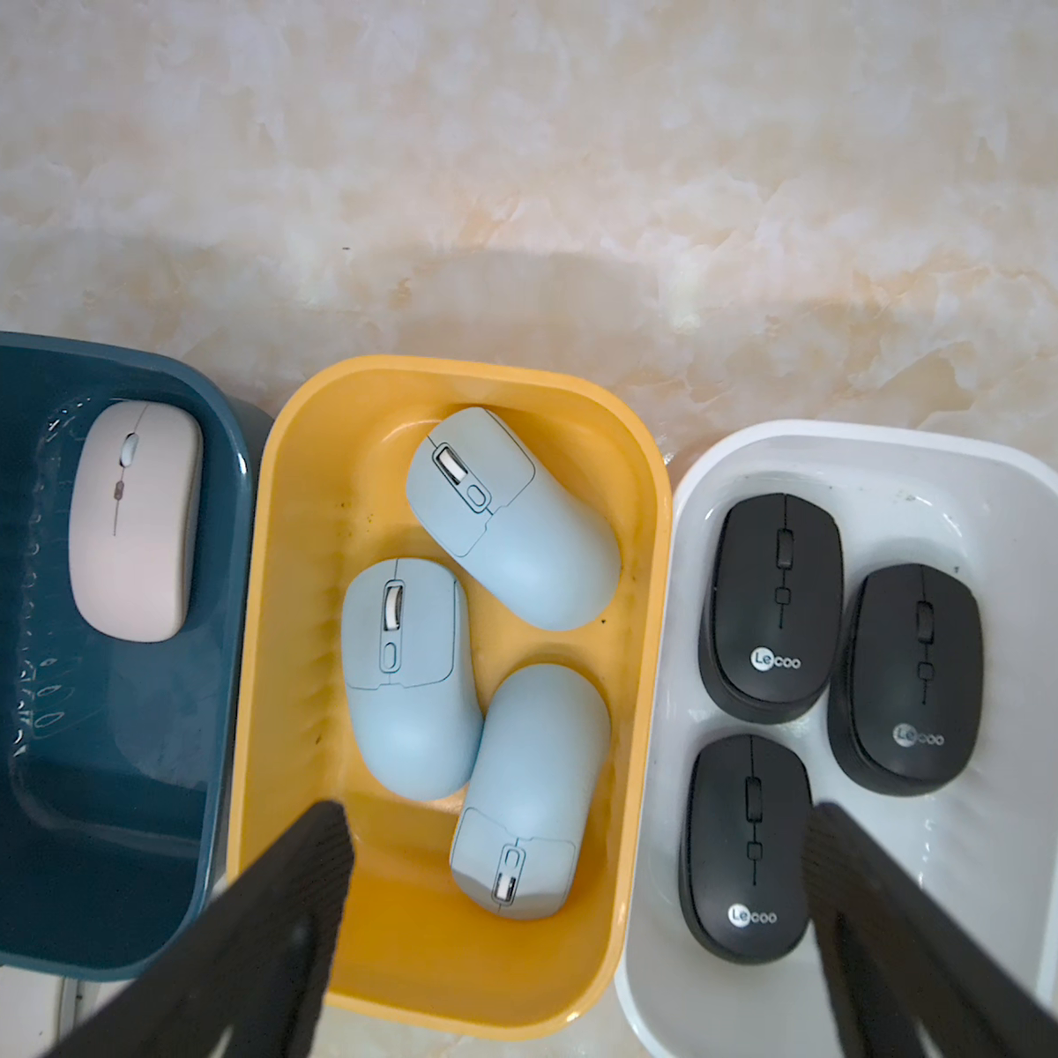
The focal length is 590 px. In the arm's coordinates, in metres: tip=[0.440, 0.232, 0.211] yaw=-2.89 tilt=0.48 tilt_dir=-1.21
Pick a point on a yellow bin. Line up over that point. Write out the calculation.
Yellow bin: at (450, 967)
Spot straight below the gripper: (605, 629)
Offset right in the image ≈ -0.066 m
Offset up in the image ≈ -0.131 m
Image right, in the arm's axes = (cos(yaw), sin(yaw)) = (cos(-2.89), sin(-2.89)) = (-0.969, -0.249)
Image up, in the arm's axes = (-sin(yaw), cos(yaw)) = (0.249, -0.969)
Move = offset right × image right + offset up × image up = -0.066 × (-0.969, -0.249) + (-0.131) × (0.249, -0.969) = (0.031, 0.143) m
Target = tip + move = (0.440, 0.232) + (0.031, 0.143) = (0.471, 0.375) m
Length of the move = √(0.031² + 0.143²) = 0.146 m
Lined up before the move (within 0.02 m)? 0.146 ≥ 0.02, so no
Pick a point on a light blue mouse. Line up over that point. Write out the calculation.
Light blue mouse: at (415, 718)
Spot straight below the gripper: (605, 629)
Offset right in the image ≈ -0.081 m
Offset up in the image ≈ -0.032 m
Image right, in the arm's axes = (cos(yaw), sin(yaw)) = (cos(-2.89), sin(-2.89)) = (-0.969, -0.249)
Image up, in the arm's axes = (-sin(yaw), cos(yaw)) = (0.249, -0.969)
Move = offset right × image right + offset up × image up = -0.081 × (-0.969, -0.249) + (-0.032) × (0.249, -0.969) = (0.071, 0.051) m
Target = tip + move = (0.440, 0.232) + (0.071, 0.051) = (0.511, 0.283) m
Length of the move = √(0.071² + 0.051²) = 0.087 m
Lined up before the move (within 0.02 m)? 0.087 ≥ 0.02, so no
